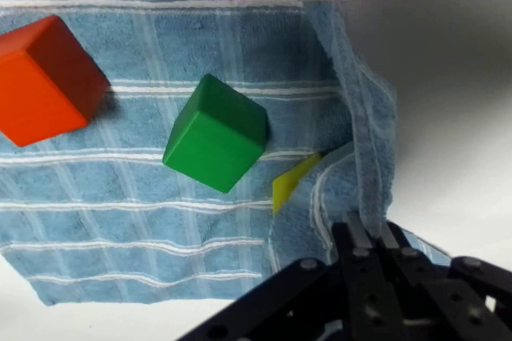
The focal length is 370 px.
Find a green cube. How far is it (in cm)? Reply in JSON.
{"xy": [217, 134], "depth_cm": 22.5}
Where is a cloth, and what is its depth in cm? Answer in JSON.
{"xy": [116, 227], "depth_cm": 35.6}
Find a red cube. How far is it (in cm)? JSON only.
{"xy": [36, 86], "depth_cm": 19.7}
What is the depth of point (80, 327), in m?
0.50
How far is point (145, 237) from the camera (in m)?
0.37
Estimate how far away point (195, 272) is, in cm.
40.4
